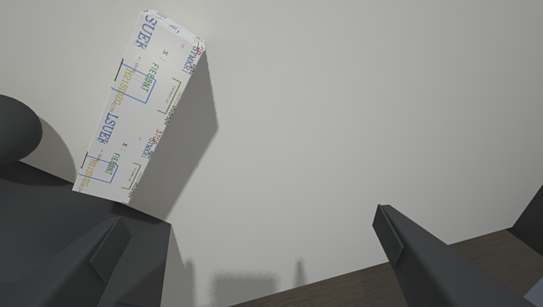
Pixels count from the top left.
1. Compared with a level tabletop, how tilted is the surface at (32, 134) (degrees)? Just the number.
79
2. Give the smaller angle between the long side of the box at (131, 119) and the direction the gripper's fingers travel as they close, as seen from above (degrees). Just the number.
54
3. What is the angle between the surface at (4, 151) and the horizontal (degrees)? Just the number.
37
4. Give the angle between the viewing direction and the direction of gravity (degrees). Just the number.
34
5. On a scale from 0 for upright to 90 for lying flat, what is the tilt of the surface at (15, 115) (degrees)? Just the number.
15
